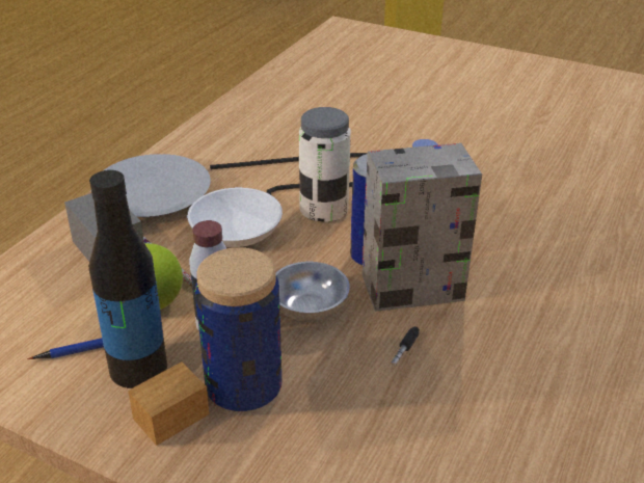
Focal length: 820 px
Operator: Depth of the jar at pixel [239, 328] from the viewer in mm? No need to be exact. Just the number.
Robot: 740
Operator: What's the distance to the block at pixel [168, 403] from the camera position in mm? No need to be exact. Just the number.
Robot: 766
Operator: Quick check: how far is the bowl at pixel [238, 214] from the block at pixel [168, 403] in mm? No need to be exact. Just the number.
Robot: 366
